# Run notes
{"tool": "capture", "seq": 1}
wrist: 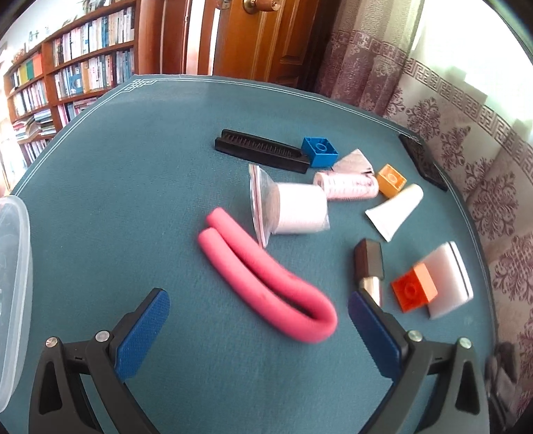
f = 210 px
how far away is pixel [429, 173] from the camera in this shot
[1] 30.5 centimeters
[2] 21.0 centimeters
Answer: 1
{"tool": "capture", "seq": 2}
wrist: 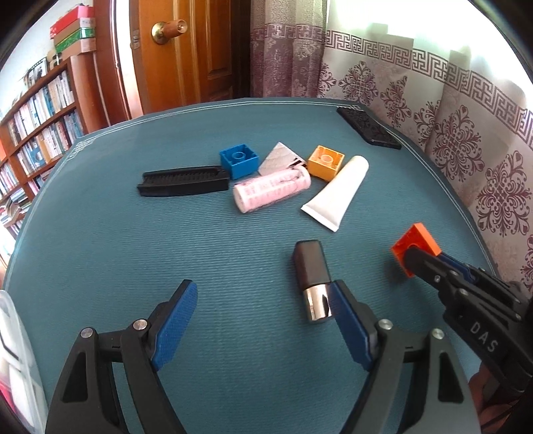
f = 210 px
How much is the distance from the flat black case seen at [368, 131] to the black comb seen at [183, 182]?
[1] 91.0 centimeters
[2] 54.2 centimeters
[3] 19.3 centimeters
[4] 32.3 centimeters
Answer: 4
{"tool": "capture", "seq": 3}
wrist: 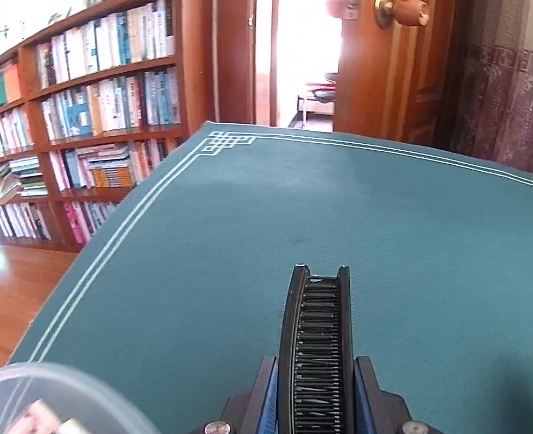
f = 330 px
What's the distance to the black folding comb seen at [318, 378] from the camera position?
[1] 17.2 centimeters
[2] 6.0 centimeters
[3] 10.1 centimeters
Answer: 3
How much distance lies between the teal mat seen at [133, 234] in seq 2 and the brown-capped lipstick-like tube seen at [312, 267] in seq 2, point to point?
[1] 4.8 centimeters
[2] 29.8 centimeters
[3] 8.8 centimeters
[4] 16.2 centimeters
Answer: 4
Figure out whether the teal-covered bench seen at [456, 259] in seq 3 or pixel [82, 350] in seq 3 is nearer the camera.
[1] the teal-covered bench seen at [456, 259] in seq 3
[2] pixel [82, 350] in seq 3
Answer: 2
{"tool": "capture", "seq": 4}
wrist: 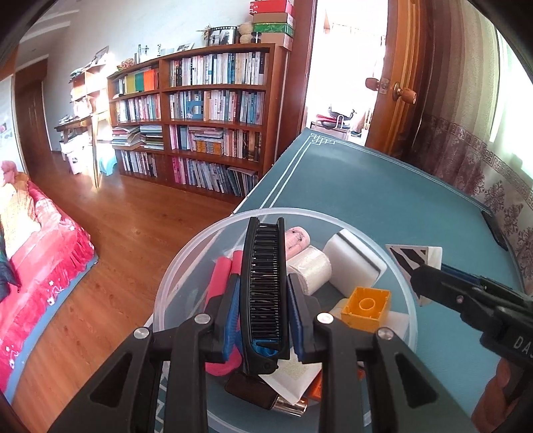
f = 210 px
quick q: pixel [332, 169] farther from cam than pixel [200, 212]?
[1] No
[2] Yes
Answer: 1
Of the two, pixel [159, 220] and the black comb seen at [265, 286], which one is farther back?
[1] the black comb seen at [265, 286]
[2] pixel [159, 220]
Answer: 2
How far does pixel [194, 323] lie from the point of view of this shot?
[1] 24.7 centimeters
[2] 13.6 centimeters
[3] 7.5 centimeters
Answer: 3
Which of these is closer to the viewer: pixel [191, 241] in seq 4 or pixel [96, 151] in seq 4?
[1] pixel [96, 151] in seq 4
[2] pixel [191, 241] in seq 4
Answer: 2
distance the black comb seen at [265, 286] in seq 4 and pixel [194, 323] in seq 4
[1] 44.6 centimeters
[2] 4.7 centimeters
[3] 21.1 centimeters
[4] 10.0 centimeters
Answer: 2
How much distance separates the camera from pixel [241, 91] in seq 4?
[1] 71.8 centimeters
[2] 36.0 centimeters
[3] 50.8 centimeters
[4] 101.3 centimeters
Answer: 4
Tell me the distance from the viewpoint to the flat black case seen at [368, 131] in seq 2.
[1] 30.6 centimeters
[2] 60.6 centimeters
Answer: 1
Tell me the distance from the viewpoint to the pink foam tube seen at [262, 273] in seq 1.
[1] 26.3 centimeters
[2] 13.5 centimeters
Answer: 2
